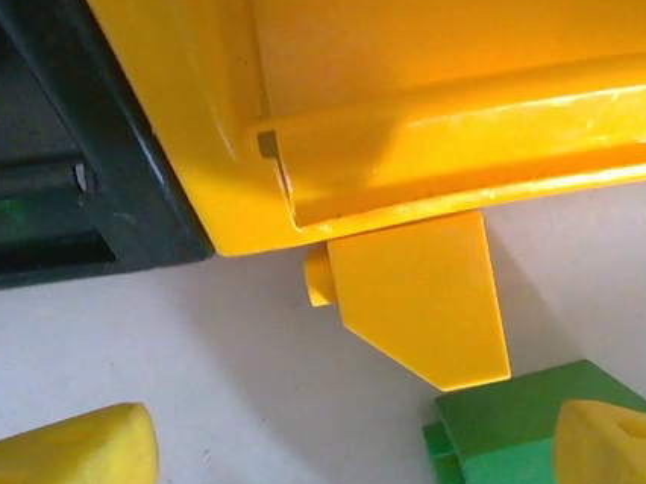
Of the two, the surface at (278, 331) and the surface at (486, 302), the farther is the surface at (278, 331).
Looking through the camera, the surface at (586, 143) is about 10.0 centimetres away.
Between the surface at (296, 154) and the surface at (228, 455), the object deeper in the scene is the surface at (228, 455).
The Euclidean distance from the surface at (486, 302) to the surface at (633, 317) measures 5.4 centimetres.
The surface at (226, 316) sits 14.2 centimetres from the camera.
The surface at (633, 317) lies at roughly 14.0 centimetres from the camera.
